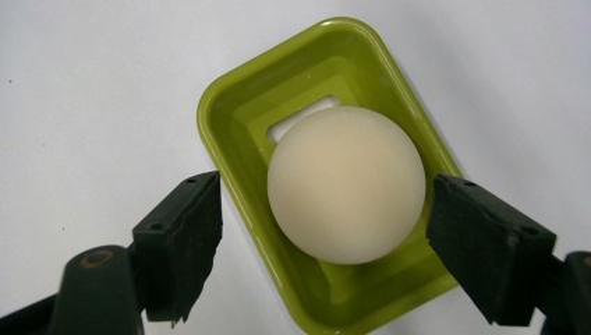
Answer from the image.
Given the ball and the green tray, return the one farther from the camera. the green tray
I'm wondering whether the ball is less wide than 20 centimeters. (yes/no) yes
